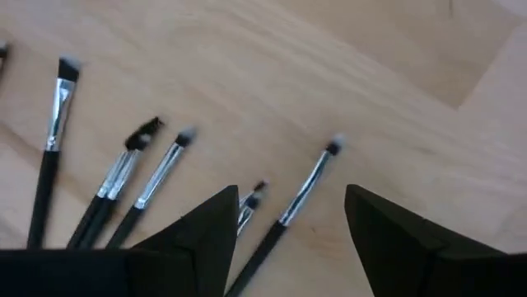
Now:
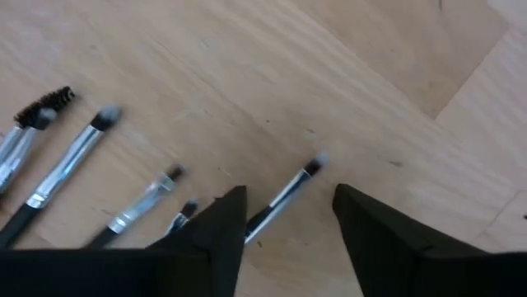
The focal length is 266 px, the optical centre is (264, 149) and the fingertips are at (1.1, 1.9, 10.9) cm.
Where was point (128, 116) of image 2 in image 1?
[199, 134]
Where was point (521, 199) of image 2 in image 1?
out of view
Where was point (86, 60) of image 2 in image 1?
[167, 96]
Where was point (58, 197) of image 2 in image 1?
[154, 201]
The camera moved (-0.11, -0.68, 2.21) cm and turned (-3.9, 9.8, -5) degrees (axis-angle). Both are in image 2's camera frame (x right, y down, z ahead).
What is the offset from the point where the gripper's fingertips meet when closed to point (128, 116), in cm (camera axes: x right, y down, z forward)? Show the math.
Match in image 1: (199, 134)
Lens distortion: small, but the parallax is too slight for a reliable depth
Estimated depth ≈ 9.3 cm
Right of the camera = (x − centre x) × depth / focal length = (128 − 264) × 9.3 / 266 = -4.8 cm
Down from the camera = (y − centre y) × depth / focal length = (116 − 149) × 9.3 / 266 = -1.2 cm
From the fingertips = (right, down, depth) − fingertips = (-4.8, -1.2, 9.3) − (1.1, 1.9, 10.9) = (-5.9, -3.1, -1.6) cm
Would closing now pinch that exact spot? no
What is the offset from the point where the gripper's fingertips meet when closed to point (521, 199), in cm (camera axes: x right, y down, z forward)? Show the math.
Match in image 1: out of view, so can't triangulate
Estimated depth ≈ 9.4 cm
Right of the camera = (x − centre x) × depth / focal length = (521 − 264) × 9.4 / 266 = 9.1 cm
Down from the camera = (y − centre y) × depth / focal length = (199 − 149) × 9.4 / 266 = 1.8 cm
From the fingertips = (right, down, depth) − fingertips = (9.1, 1.8, 9.4) − (1.1, 1.9, 10.9) = (8.0, -0.1, -1.5) cm
Would closing now pinch that exact spot? no
